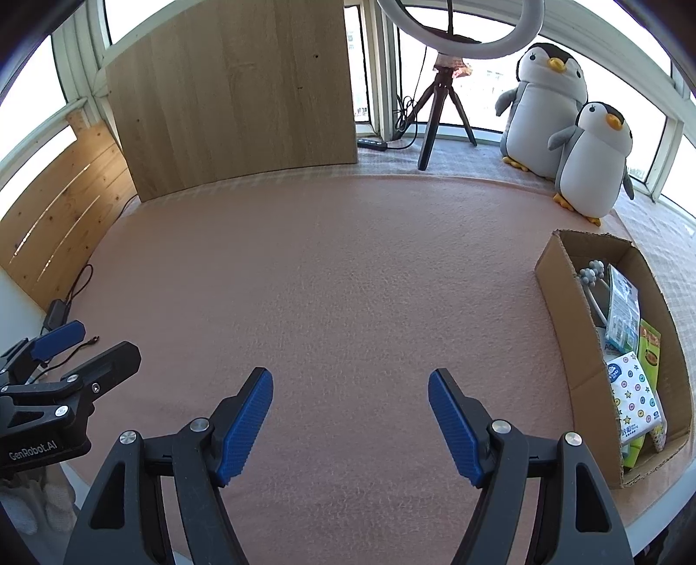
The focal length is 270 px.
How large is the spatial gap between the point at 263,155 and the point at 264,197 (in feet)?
0.360

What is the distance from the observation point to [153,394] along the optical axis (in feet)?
0.732

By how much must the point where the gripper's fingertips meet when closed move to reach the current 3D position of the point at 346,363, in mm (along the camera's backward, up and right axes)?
(-101, -17, -3)

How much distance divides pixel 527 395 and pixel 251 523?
0.857ft

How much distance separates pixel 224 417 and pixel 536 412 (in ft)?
0.782

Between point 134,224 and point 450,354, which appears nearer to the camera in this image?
point 450,354

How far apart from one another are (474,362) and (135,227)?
2.155 feet

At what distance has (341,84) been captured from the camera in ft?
1.070

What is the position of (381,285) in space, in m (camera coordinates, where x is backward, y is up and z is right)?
(-0.273, 0.016, 0.033)

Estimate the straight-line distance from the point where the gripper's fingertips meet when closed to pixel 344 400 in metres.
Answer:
0.094

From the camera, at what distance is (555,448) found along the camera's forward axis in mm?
58

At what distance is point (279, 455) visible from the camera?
0.188m

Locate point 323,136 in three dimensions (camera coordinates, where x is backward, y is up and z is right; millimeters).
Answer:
(-396, 283, -44)

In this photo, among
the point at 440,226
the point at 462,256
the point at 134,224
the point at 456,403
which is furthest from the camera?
the point at 134,224

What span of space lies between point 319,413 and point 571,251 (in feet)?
1.049

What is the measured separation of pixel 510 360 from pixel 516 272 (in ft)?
0.368

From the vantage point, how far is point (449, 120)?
1.535 ft

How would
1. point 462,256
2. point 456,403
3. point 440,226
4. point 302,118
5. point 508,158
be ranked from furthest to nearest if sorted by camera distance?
point 508,158 → point 302,118 → point 440,226 → point 462,256 → point 456,403

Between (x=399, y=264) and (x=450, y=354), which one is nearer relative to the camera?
(x=450, y=354)

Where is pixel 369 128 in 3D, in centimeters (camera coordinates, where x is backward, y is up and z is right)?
(-48.9, 37.0, 4.4)

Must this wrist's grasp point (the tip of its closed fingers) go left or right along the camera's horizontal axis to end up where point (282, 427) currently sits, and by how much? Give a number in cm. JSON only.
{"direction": "left", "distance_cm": 5.7}

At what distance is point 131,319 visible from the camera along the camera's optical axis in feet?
0.942

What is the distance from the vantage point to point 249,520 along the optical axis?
15.4 cm

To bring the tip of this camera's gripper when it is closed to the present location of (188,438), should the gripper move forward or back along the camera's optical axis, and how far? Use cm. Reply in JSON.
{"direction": "back", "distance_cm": 6.6}

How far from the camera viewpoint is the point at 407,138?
0.474 meters

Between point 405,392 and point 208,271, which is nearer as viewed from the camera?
point 405,392

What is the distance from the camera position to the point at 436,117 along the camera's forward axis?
0.351 m
